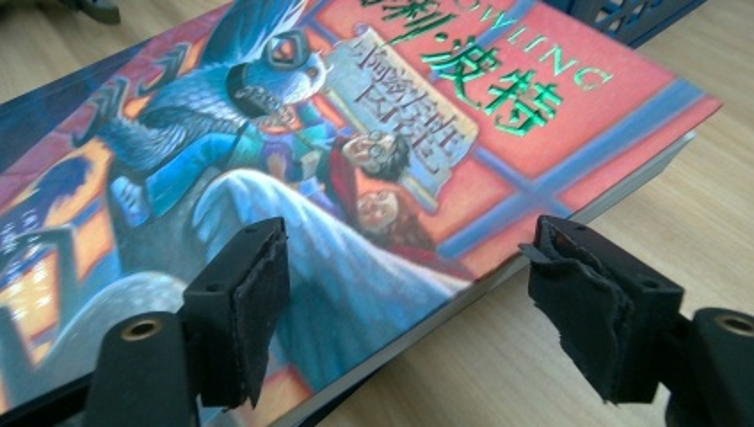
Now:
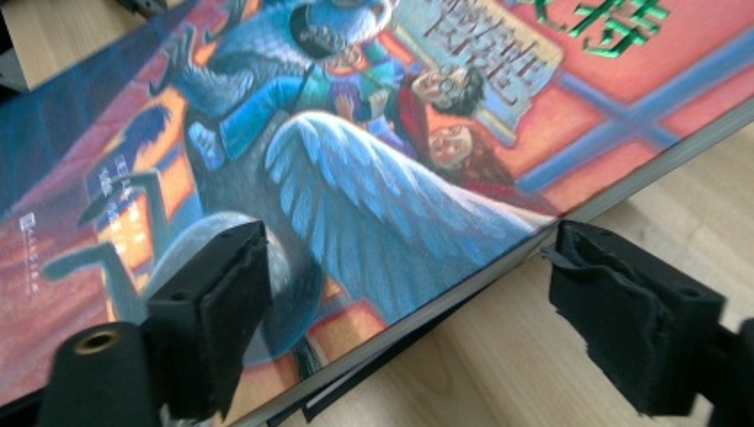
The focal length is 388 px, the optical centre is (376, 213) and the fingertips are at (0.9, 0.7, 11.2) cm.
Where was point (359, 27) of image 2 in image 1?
[294, 89]
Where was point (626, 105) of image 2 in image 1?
[531, 180]
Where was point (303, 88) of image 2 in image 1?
[235, 145]
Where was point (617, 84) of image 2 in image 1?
[523, 160]
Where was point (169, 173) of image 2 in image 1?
[86, 229]
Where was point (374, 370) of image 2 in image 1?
out of view
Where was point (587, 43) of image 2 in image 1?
[499, 121]
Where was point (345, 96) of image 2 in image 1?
[278, 156]
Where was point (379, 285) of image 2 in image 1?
[306, 351]
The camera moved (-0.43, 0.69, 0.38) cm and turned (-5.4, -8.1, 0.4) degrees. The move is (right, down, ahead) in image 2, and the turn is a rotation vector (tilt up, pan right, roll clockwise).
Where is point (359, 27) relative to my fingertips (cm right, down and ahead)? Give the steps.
Same point in image 1: (294, 89)
Lens distortion: small
Without the rotation = (294, 89) rotated by (5.4, 8.1, -0.4) degrees = (347, 51)
Parallax in y = 51 - 27 = 24 px
Pixels from centre = 51 - 213 = -162 px
Depth = (focal length * move down - pixels from centre * move ahead) / parallax = (388 * 0.69 - (-162) * 0.38) / 24 = (267.72 - (-61.56)) / 24 = 329.28 / 24 = 13.7 cm
Right of the camera = (x - centre x) * depth / focal length = (359 - 376) * 13.7 / 388 = -0.6 cm
Down from the camera = (y - centre y) * depth / focal length = (27 - 213) * 13.7 / 388 = -6.6 cm
From the fingertips = (right, down, depth) - fingertips = (-0.6, -6.6, 13.7) - (0.9, 0.7, 11.2) = (-1.5, -7.3, 2.5) cm
Between the fingers? no
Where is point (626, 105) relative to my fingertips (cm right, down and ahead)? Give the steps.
Same point in image 1: (531, 180)
Lens distortion: small
Without the rotation = (531, 180) rotated by (5.4, 8.1, -0.4) degrees = (601, 138)
Parallax in y = 138 - 105 = 33 px
Pixels from centre = 138 - 213 = -75 px
Depth = (focal length * move down - pixels from centre * move ahead) / parallax = (388 * 0.69 - (-75) * 0.38) / 33 = (267.72 - (-28.5)) / 33 = 296.22 / 33 = 9.0 cm
Right of the camera = (x - centre x) * depth / focal length = (626 - 376) * 9.0 / 388 = 5.8 cm
Down from the camera = (y - centre y) * depth / focal length = (105 - 213) * 9.0 / 388 = -2.5 cm
From the fingertips = (right, down, depth) - fingertips = (5.8, -2.5, 9.0) - (0.9, 0.7, 11.2) = (4.9, -3.2, -2.2) cm
Between the fingers? no
